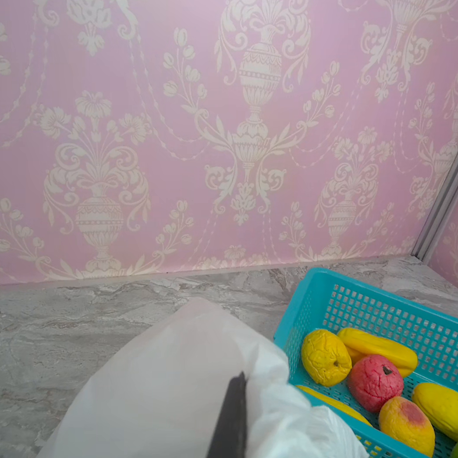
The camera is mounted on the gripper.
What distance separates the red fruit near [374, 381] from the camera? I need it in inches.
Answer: about 17.0 inches
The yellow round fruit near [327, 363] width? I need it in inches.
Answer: about 2.7 inches
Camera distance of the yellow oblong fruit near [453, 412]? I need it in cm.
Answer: about 41.8 centimeters
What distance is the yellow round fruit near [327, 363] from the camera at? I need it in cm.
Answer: about 44.9 centimeters
